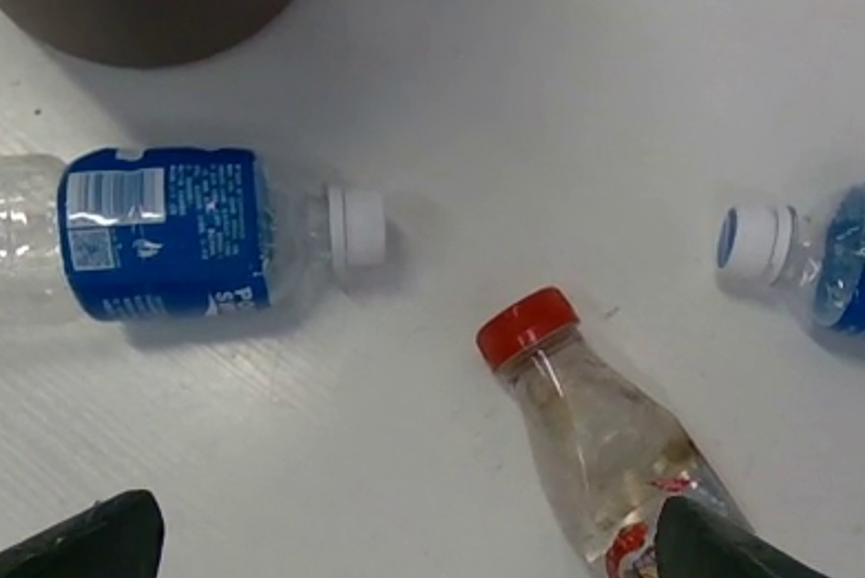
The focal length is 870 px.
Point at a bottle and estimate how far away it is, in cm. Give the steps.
Position in the image: (618, 455)
Endpoints: (548, 497), (662, 406)
Apparent size = √((662 - 548)² + (497 - 406)²) = 146 px
True size ≈ 5.8 cm
Distance = focal length × true size / apparent size = 870 × 5.8 / 146 = 34.6 cm
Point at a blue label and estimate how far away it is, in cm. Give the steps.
Position in the image: (164, 231)
Endpoints: (62, 238), (267, 225)
Apparent size = √((267 - 62)² + (238 - 225)²) = 205 px
True size ≈ 7.0 cm
Distance = focal length × true size / apparent size = 870 × 7.0 / 205 = 29.7 cm
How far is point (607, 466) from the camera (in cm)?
33.3
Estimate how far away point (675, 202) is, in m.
0.379
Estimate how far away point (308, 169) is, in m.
0.368
